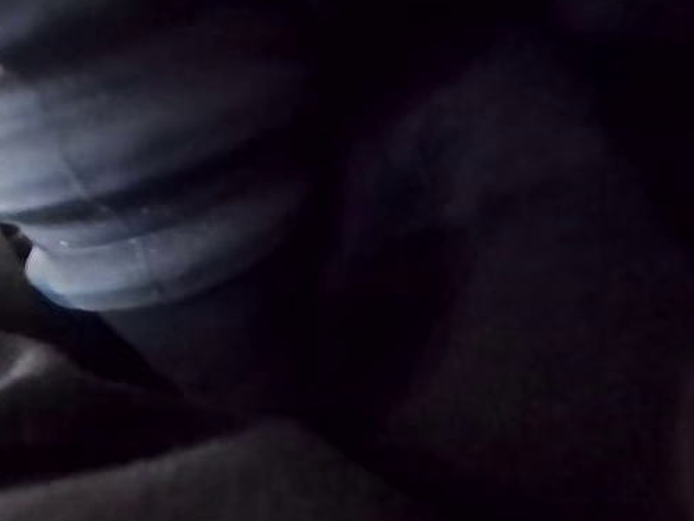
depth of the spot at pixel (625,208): 62 millimeters.
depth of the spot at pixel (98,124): 59 millimeters.
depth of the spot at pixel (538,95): 65 millimeters.
